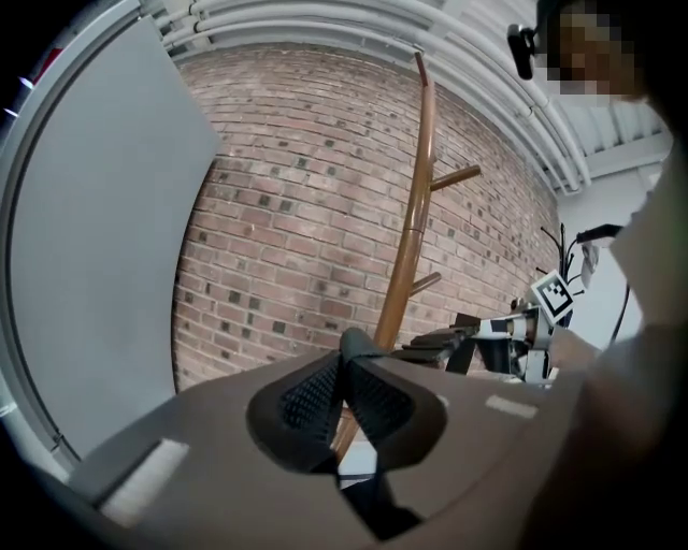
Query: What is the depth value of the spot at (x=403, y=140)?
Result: About 55.1 centimetres from the camera.
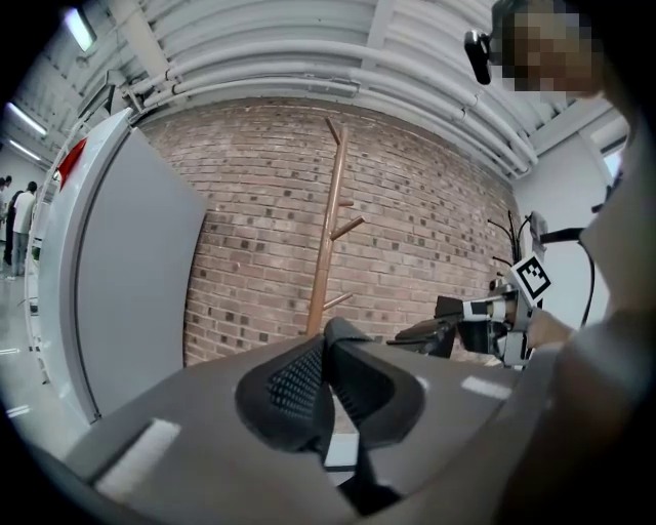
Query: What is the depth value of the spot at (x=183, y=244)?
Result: About 51.0 centimetres from the camera.
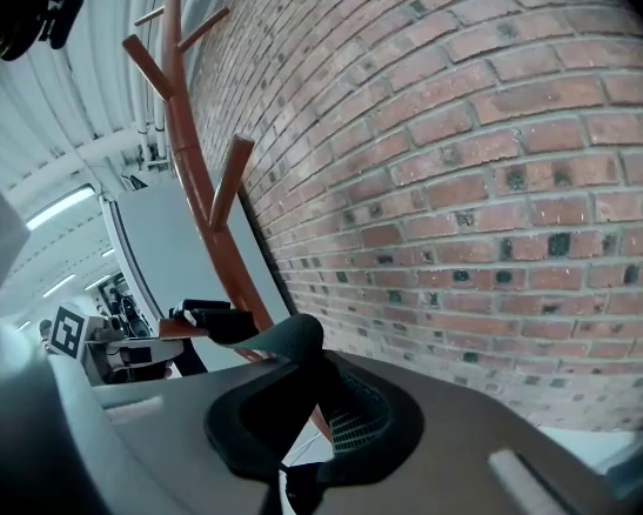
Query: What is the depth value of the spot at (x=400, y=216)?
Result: About 35.4 centimetres from the camera.
